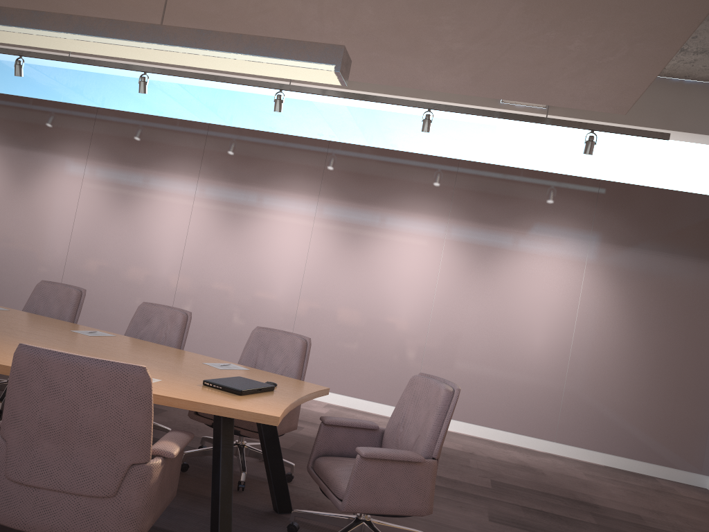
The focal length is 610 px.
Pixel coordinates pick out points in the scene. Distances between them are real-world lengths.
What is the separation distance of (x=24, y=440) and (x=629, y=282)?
6119 millimetres

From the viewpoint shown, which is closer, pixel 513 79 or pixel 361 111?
pixel 513 79

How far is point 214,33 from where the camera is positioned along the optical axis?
10.5ft

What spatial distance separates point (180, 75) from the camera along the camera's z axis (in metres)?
6.33

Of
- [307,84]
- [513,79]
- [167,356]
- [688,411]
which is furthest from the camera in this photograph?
[307,84]

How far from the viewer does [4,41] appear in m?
3.63

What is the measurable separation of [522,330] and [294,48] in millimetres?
4627

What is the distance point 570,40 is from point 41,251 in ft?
22.5

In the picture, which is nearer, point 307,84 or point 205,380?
point 205,380

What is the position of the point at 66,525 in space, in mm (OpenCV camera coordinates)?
(-977, 880, 2085)

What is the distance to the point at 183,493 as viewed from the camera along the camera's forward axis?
355cm

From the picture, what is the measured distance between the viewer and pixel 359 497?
2.84 m

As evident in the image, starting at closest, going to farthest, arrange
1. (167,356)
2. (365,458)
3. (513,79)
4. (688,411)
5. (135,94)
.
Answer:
(365,458) < (167,356) < (513,79) < (688,411) < (135,94)

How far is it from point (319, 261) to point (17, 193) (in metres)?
4.16

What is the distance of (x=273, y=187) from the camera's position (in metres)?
7.42

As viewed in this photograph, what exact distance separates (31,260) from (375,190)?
454 cm

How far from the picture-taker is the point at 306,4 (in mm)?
3972

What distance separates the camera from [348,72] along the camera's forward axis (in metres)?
3.25

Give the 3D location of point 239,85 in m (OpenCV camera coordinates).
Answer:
(-1.49, -2.33, 7.95)

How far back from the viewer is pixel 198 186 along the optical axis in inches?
299

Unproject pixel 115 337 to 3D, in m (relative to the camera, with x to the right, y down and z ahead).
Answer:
(-1.54, 0.46, 3.97)

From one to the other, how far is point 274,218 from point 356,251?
1090 mm

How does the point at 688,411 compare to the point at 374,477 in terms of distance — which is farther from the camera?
the point at 688,411
